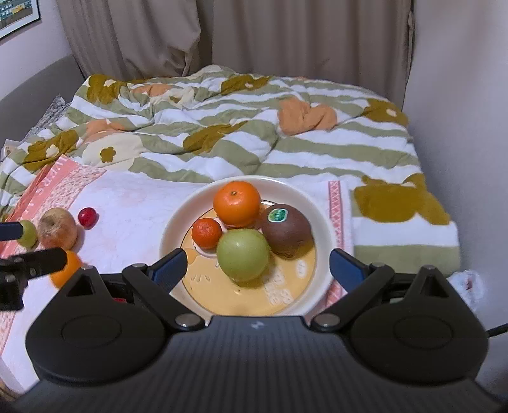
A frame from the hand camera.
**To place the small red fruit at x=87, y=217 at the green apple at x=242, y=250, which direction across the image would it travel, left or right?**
right

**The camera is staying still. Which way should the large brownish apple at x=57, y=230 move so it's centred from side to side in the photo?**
right

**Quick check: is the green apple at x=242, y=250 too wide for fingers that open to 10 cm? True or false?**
false

